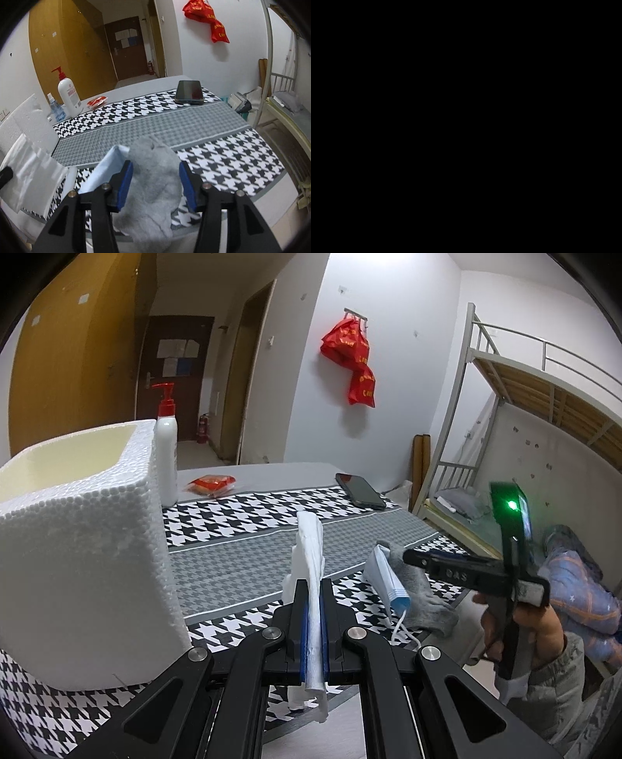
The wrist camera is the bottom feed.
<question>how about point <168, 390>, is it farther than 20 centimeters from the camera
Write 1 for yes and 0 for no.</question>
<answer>1</answer>
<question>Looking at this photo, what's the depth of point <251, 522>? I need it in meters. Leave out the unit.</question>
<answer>0.364</answer>
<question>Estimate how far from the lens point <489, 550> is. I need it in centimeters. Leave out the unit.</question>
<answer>110.3</answer>
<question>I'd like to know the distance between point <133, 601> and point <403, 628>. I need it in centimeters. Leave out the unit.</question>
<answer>25.3</answer>
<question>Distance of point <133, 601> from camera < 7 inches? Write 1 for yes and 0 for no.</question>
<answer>1</answer>
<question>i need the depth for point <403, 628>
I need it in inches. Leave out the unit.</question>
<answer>9.3</answer>
